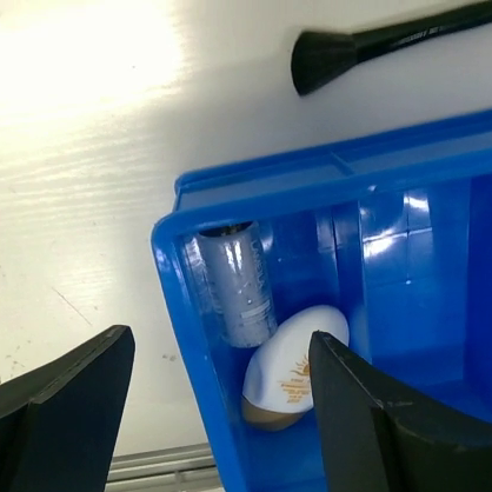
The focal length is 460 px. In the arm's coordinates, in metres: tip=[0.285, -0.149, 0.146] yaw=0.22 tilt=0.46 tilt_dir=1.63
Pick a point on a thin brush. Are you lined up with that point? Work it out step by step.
Thin brush: pixel (324, 55)
Spot straight below the gripper: (211, 240)
Offset right in the picture ≈ 0.057 m
Offset up in the picture ≈ 0.088 m
Picture right, in the arm's axes = (cos(yaw), sin(yaw)) = (cos(0.22), sin(0.22)) = (0.976, 0.218)
Picture up, in the arm's axes = (-sin(yaw), cos(yaw)) = (-0.218, 0.976)
Move = offset right × picture right + offset up × picture up = 0.057 × (0.976, 0.218) + 0.088 × (-0.218, 0.976) = (0.036, 0.098) m
Target = tip + move = (0.285, -0.149) + (0.036, 0.098) = (0.321, -0.051) m
Distance to move = √(0.036² + 0.098²) = 0.104 m
Lined up (within 0.02 m)? 0.104 ≥ 0.02, so no
